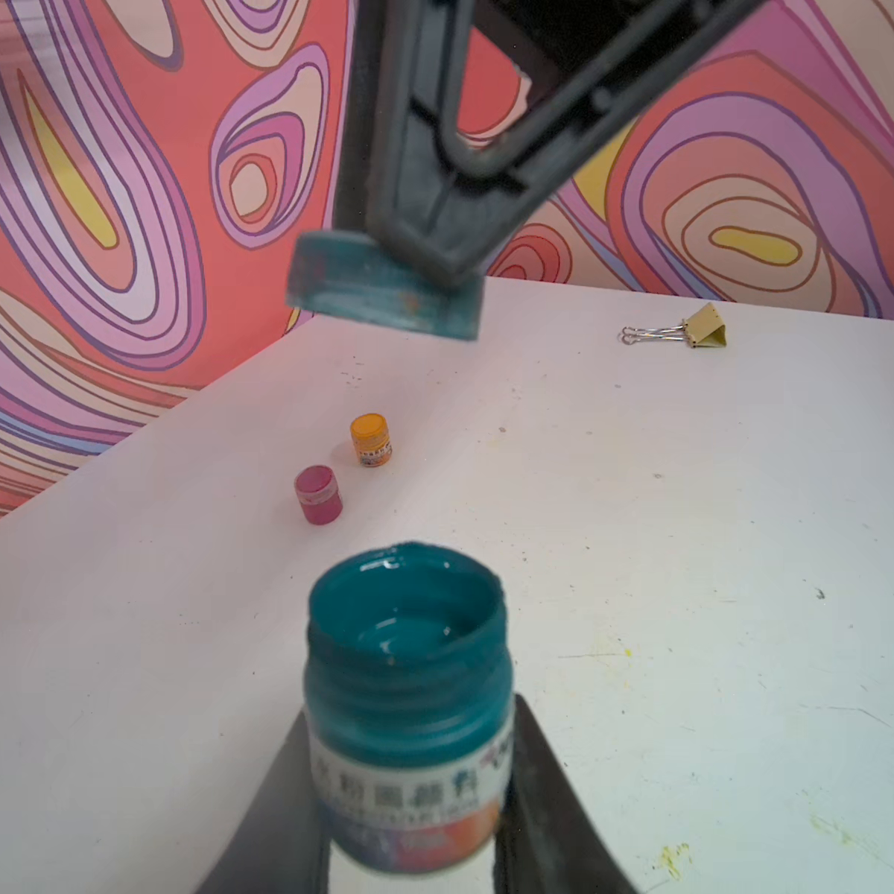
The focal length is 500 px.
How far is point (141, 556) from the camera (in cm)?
41.8
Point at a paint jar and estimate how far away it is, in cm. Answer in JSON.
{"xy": [425, 606], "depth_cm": 8.9}
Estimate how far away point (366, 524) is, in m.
0.40
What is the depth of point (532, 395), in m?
0.50
